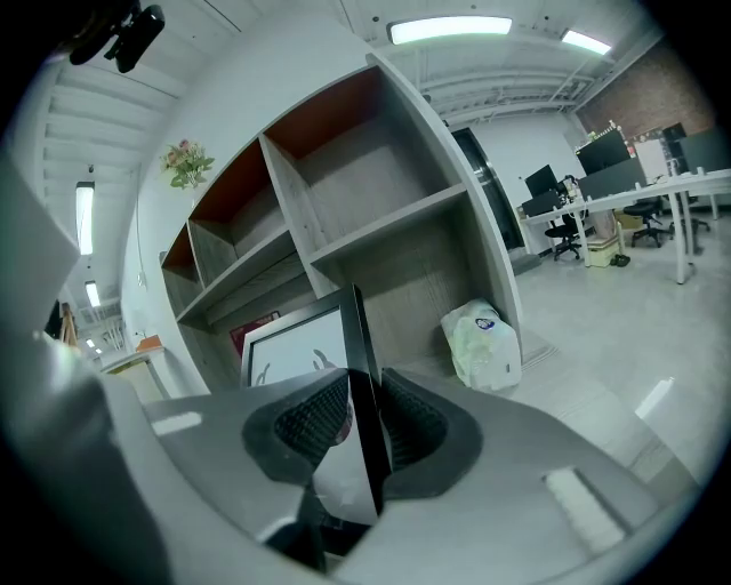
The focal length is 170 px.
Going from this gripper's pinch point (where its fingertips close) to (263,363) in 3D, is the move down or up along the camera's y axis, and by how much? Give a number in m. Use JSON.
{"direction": "down", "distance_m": 0.023}

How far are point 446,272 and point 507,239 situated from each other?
3334mm

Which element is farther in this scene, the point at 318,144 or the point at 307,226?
the point at 318,144

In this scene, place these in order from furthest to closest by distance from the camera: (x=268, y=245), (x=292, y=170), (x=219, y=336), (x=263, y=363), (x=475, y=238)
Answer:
(x=219, y=336) > (x=292, y=170) > (x=268, y=245) > (x=475, y=238) > (x=263, y=363)

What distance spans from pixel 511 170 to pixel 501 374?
3732 millimetres

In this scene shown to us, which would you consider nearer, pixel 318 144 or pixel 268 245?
pixel 268 245

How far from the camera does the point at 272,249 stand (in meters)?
0.302

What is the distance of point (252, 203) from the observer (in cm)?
40.7

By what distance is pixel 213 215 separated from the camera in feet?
1.207

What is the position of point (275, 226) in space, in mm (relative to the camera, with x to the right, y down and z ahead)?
(-233, -154, 402)

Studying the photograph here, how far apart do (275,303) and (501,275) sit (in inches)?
19.73

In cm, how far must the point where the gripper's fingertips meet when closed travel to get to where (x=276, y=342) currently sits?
8.7

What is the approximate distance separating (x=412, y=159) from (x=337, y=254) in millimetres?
257

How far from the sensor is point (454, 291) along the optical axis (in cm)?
33.5

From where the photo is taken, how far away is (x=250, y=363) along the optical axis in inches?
5.95

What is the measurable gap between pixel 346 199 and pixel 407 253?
0.575ft

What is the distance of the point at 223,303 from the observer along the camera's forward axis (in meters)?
0.477

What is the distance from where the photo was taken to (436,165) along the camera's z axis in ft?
0.778

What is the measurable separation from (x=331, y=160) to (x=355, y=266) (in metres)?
0.256

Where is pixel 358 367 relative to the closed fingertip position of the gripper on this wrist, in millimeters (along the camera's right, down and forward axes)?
(1, 3, 7)

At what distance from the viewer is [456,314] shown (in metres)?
0.283

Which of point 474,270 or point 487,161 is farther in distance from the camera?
point 487,161

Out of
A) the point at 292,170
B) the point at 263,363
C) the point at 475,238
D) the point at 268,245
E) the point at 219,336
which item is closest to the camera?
the point at 263,363

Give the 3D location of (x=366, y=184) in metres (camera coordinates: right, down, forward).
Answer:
(-0.001, -0.218, 0.337)

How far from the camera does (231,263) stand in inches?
16.67

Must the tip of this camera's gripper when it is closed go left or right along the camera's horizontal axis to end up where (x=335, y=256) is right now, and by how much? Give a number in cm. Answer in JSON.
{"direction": "left", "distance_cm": 4.6}

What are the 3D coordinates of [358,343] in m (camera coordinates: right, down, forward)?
(-0.006, 0.040, 0.119)
